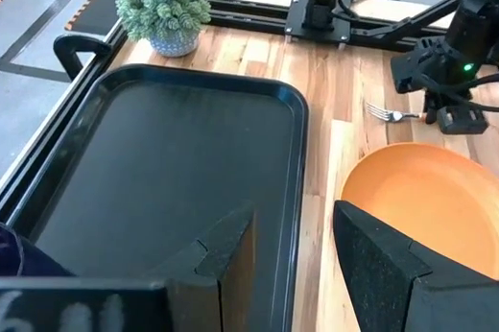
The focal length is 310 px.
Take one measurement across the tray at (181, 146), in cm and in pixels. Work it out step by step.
Real size ~ 35.7 cm
Edge pixels: (40, 178), (299, 209)
Apparent size = sqrt((299 - 40)**2 + (209 - 178)**2) = 261 px
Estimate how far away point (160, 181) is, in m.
0.445
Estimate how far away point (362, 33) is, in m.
0.623
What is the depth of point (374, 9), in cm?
70.6
